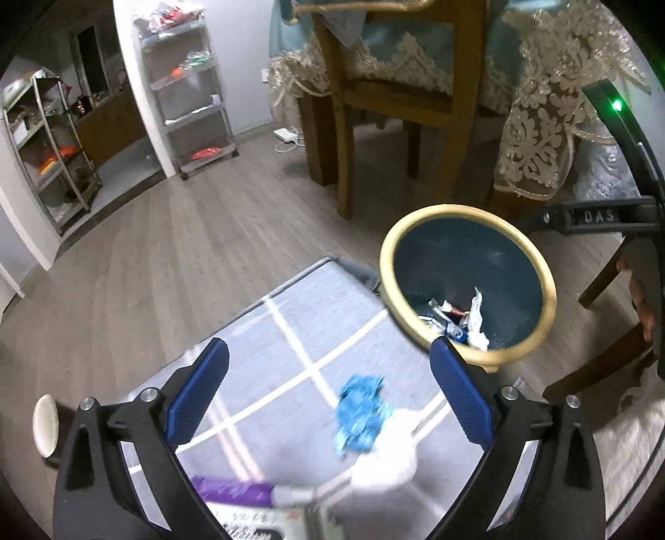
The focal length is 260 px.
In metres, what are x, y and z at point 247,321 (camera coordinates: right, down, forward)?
(-0.106, 0.064, 0.312)

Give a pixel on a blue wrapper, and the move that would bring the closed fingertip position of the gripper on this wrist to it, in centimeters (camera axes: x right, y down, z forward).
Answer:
(360,411), offset (2.8, 9.3, 7.8)

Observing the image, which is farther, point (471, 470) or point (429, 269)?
point (429, 269)

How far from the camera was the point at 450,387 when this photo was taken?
0.087 meters

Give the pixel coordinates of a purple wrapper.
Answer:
(233, 490)

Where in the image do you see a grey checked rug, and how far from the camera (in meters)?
[316,315], 0.311 meters

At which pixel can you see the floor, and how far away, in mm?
(175, 249), 788 mm

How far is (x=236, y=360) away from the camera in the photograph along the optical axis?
0.281 m

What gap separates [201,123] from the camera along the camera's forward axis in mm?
1102

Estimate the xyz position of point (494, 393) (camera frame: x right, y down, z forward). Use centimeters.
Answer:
(5.5, 4.1, 6.6)

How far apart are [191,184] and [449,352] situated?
4.394 feet

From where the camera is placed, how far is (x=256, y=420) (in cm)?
23.5

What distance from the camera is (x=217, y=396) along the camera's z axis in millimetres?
252

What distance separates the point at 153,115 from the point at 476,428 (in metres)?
1.591

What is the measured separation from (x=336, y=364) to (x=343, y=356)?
0.039ft

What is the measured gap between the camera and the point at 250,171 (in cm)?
108.5

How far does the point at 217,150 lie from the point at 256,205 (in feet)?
1.994

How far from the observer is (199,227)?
85.0 cm

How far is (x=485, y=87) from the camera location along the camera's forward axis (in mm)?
281

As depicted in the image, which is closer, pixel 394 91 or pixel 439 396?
pixel 439 396

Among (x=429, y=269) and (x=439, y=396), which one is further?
(x=429, y=269)
